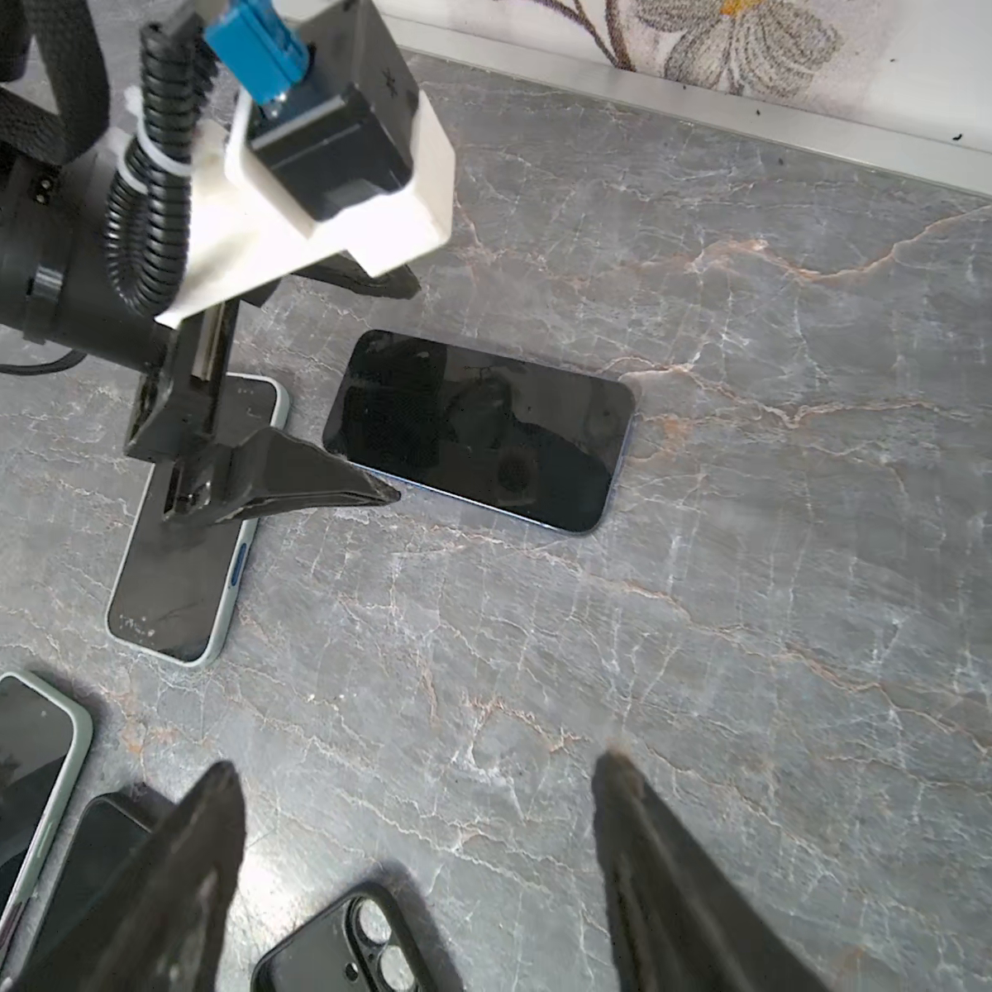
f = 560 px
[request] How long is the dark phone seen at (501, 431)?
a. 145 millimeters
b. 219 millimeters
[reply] a.
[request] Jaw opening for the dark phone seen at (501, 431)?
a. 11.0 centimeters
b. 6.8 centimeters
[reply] b.
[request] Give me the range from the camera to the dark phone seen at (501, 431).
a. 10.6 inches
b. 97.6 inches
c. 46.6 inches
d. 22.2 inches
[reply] a.
